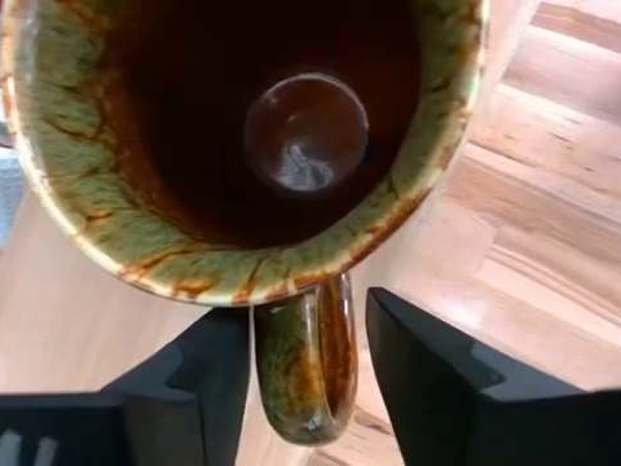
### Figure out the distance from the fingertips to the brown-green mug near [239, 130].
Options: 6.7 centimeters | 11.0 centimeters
6.7 centimeters

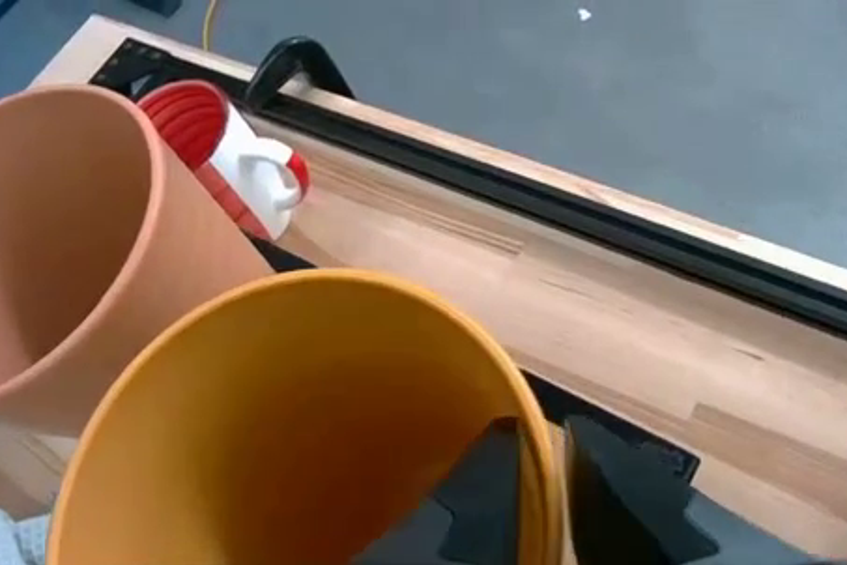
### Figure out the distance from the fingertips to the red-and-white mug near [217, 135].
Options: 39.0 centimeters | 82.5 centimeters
39.0 centimeters

